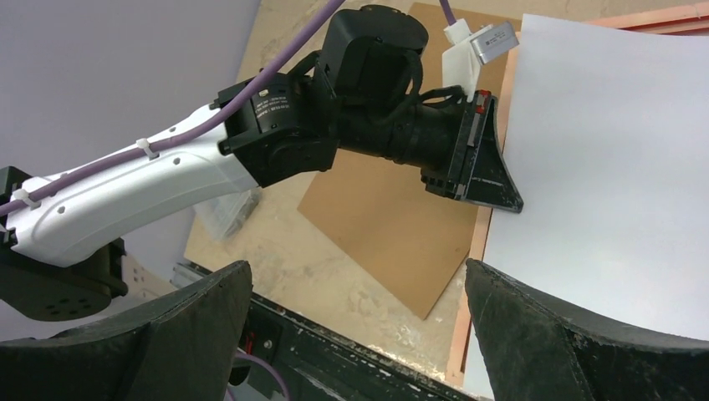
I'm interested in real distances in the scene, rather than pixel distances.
How far do you reckon point [385, 304] is from point [334, 256]? Roughly is fine. -> 5in.
How far does point [630, 139] lie from the point of view of this shot? Roughly is fine. -> 15in.
Find the depth of point [558, 179]. Roughly is fine. -> 16in.
Estimate how far from the lens point [334, 256] is. Roughly is fine. -> 23in.
Pick the farther one: point [114, 345] or point [500, 63]. -> Point [500, 63].
